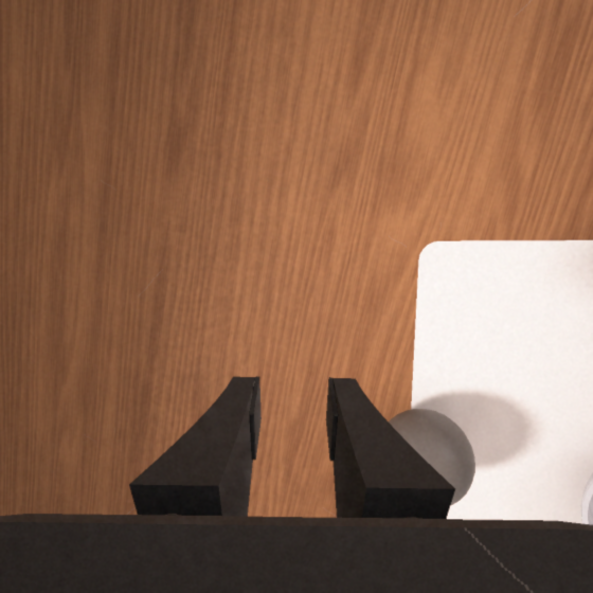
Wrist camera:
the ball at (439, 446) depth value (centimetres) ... 19
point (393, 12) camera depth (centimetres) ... 21
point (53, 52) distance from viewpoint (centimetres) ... 25
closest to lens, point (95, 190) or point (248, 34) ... point (248, 34)
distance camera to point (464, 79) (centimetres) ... 20
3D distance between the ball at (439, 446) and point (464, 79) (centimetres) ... 21
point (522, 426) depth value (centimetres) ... 23
